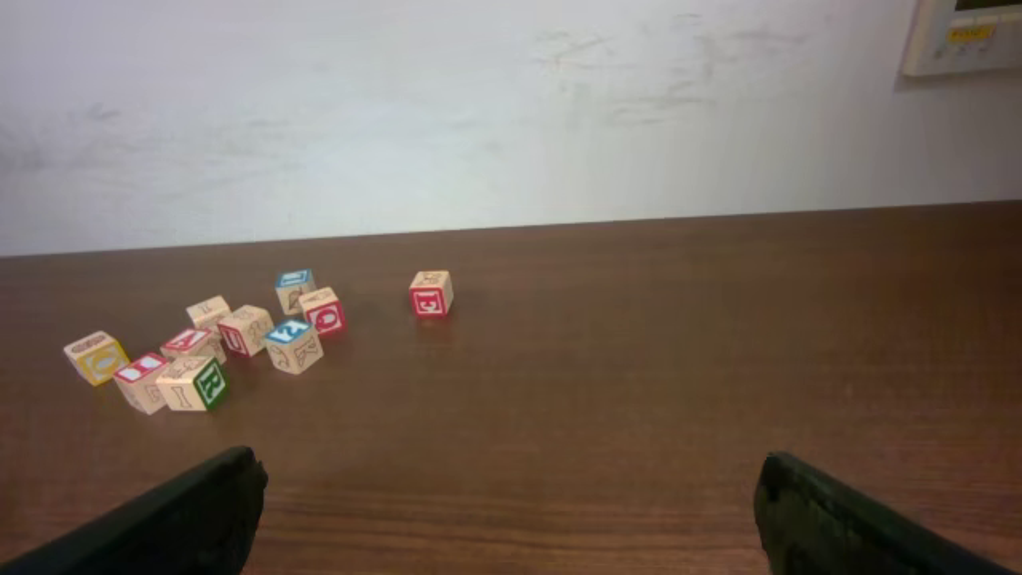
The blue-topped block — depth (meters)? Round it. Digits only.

0.41

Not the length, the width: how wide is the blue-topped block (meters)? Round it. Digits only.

0.04

